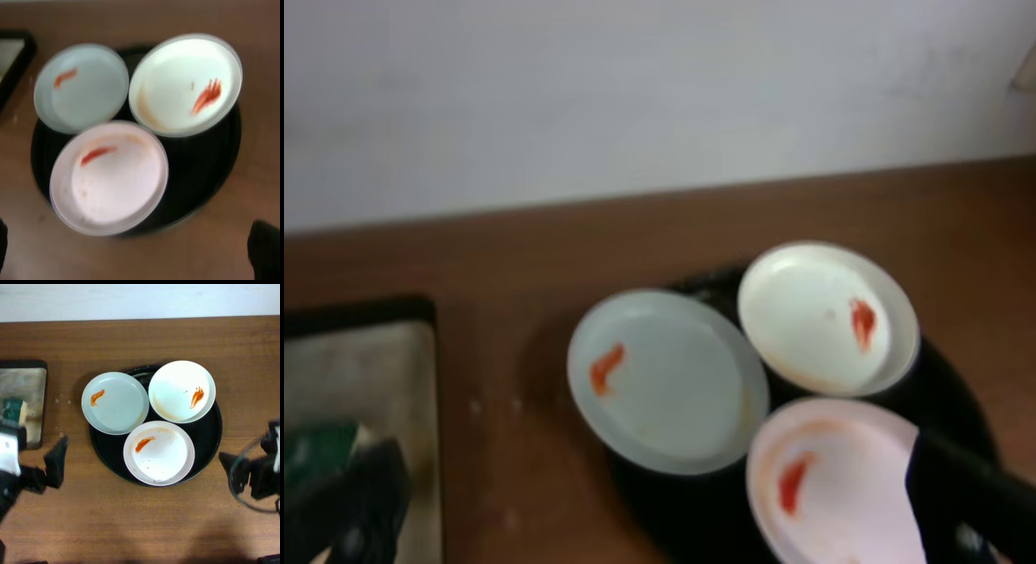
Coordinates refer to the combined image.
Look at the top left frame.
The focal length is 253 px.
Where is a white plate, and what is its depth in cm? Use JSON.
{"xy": [109, 178], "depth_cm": 40.6}
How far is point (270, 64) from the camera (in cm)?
42.9
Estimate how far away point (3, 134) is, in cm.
53.3
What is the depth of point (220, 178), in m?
0.354
